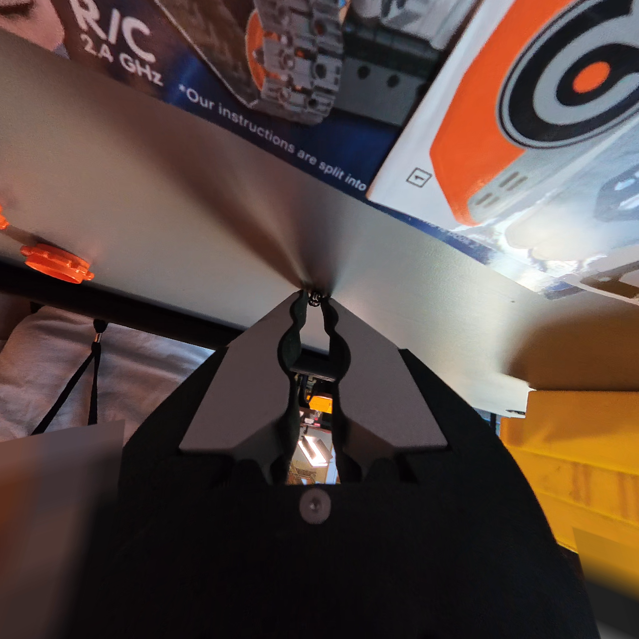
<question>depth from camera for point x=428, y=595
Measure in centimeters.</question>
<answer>Estimated at 4.0cm.</answer>
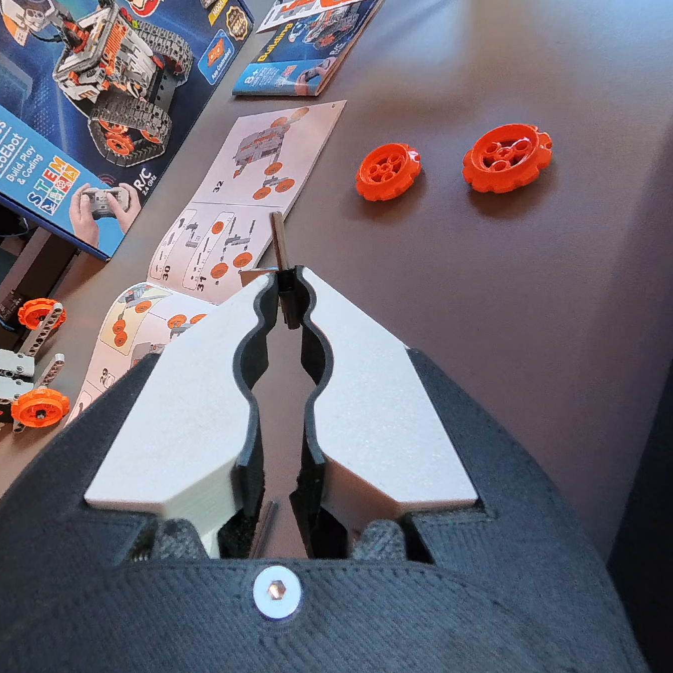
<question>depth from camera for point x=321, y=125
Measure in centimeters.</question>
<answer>Estimated at 30.4cm.</answer>
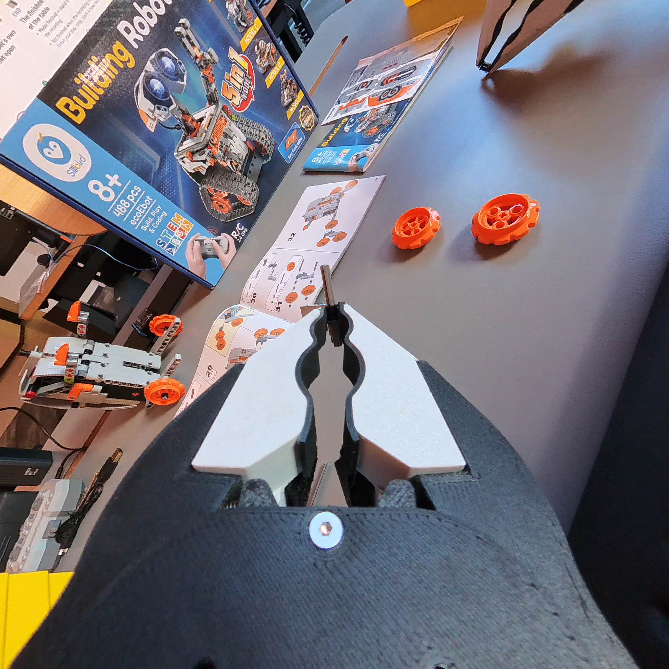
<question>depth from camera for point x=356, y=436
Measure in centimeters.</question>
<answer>Estimated at 7.1cm.</answer>
